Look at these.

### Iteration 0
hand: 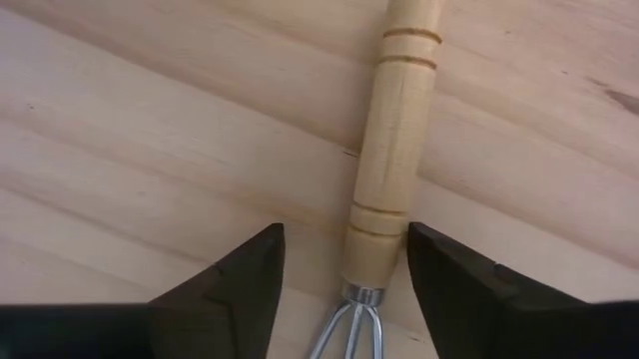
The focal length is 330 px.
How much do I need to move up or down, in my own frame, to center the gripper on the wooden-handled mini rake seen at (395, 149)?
Up 1.3in.

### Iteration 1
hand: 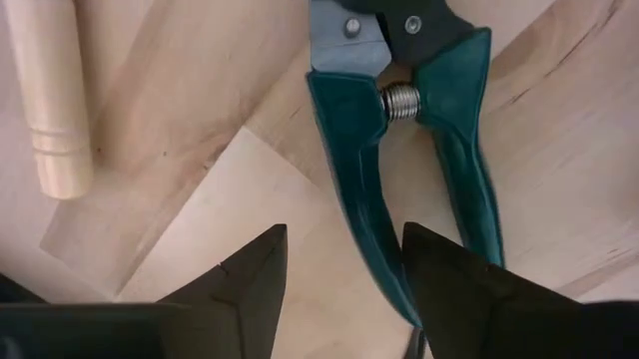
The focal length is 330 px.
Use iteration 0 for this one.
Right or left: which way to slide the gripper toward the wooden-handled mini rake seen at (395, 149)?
Right.

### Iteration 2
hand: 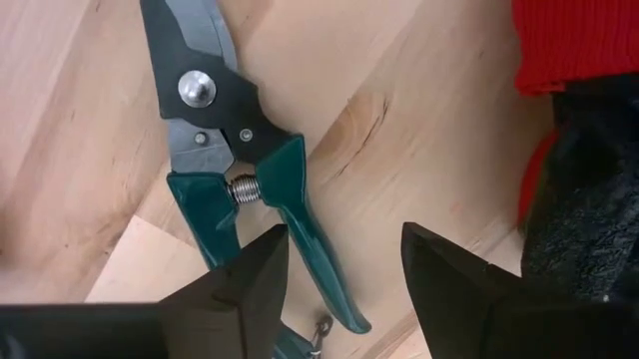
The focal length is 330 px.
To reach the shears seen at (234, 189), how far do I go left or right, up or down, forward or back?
Left 1.6in, up 0.5in, forward 0.4in.

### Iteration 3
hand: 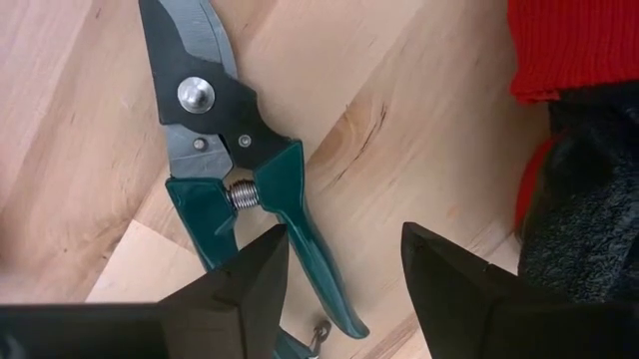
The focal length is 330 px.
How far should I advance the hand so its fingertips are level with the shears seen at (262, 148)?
0.7in.

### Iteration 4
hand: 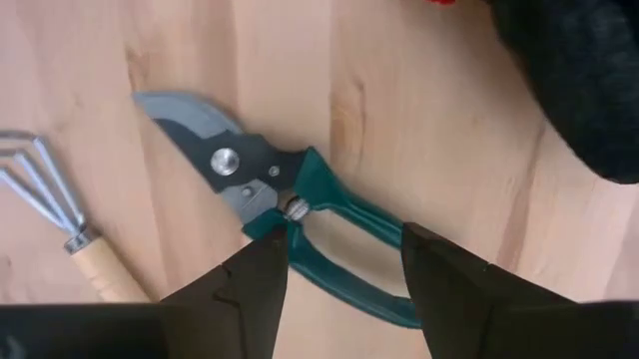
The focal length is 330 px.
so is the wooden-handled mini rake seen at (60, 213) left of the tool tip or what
Yes.

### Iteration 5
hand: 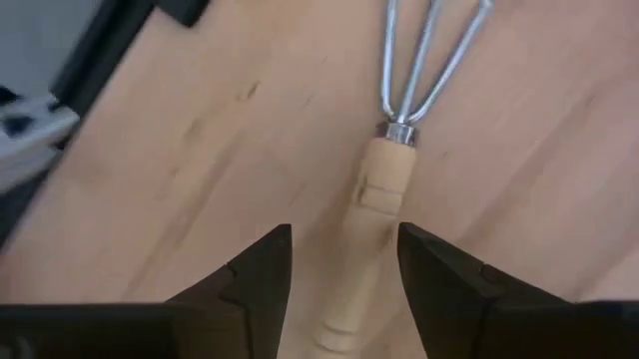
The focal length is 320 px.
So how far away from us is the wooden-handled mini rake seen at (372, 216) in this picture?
4.7in.
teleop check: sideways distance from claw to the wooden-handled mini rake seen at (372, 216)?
Right 0.4in.
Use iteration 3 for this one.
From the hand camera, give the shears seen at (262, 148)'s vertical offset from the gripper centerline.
Up 1.0in.
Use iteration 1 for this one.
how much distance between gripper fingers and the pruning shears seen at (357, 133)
1.5in.
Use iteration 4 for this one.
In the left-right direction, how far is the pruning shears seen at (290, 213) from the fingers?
Left 0.9in.
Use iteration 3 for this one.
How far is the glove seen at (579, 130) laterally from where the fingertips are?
Right 2.4in.
